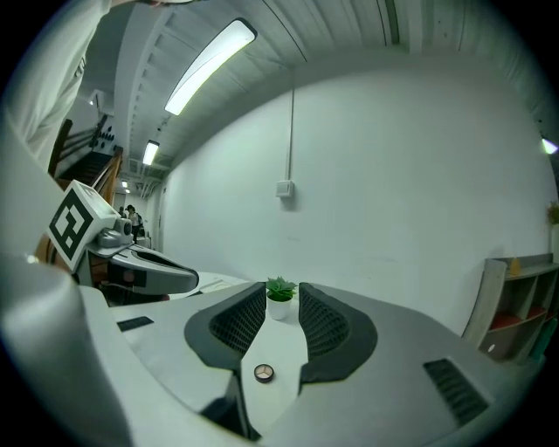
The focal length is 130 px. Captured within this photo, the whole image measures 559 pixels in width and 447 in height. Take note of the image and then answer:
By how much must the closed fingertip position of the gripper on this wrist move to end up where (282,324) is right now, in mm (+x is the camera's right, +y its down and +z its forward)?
(16, 344, 328)

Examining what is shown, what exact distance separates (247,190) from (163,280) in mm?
836

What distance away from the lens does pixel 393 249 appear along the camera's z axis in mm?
432

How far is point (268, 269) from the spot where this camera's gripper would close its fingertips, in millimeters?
699

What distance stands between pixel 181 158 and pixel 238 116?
1768 millimetres

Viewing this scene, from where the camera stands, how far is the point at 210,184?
1.199 metres

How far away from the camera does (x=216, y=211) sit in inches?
43.73

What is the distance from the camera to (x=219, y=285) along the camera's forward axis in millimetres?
563

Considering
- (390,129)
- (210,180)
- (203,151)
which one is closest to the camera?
(390,129)

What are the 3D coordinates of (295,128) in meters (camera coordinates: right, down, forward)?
(0.093, -0.565, 0.705)

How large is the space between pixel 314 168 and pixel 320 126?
264mm

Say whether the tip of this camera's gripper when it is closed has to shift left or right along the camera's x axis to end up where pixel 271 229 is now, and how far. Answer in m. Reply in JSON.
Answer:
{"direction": "left", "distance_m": 0.046}

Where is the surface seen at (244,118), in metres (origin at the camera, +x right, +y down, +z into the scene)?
(-0.330, -0.942, 1.003)

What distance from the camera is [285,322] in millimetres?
445

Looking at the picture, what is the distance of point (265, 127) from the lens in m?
0.843

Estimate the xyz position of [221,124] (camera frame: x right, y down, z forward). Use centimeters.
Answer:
(-66.9, -110.5, 123.1)

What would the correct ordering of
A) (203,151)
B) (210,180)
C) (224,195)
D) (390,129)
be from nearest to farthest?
(390,129) → (224,195) → (210,180) → (203,151)

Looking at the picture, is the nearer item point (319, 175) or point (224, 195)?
point (319, 175)

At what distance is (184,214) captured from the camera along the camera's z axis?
1.594m

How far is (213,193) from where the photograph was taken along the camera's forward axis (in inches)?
45.46

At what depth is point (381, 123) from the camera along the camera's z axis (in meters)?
0.451

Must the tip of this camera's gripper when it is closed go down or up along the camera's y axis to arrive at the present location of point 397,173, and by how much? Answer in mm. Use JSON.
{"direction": "up", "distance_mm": 255}

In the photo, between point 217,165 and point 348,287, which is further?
point 217,165

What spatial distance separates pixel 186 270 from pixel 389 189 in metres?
0.678

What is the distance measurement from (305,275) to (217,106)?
204.0cm

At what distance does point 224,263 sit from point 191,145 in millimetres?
2002

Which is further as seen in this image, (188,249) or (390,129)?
(188,249)
